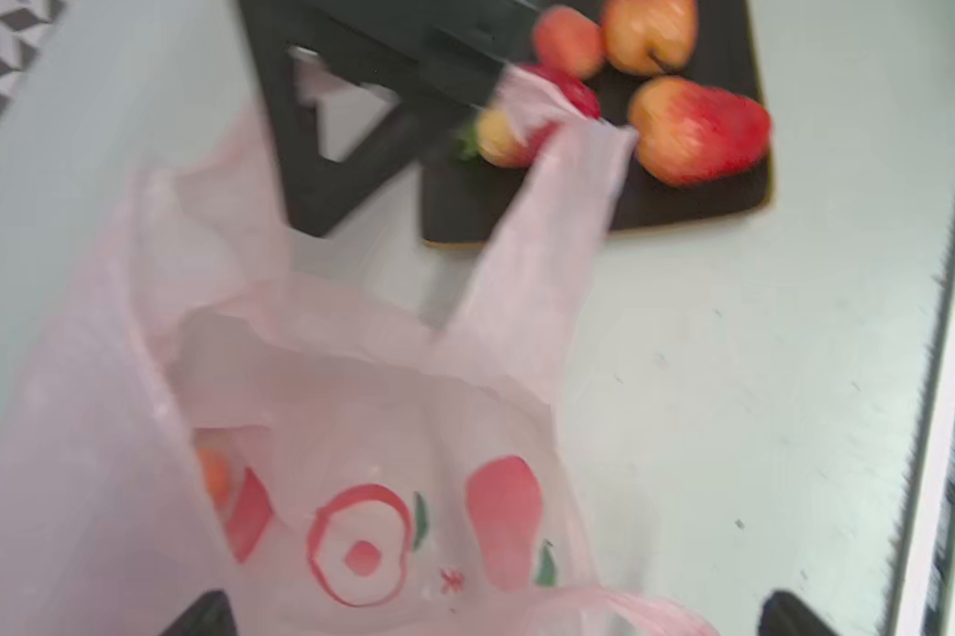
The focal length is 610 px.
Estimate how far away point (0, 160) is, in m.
0.516
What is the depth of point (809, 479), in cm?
29.6
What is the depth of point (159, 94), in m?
0.493
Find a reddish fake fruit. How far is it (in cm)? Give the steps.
Pixel: (702, 126)
Edge pixels: (628, 118), (763, 156)
Size in the image = √((763 − 628)² + (156 − 118)²) = 140 px
Physical size ≈ 7.4 cm
Depth = focal length × physical size / size in the image = 610 × 7.4 / 140 = 32.2 cm
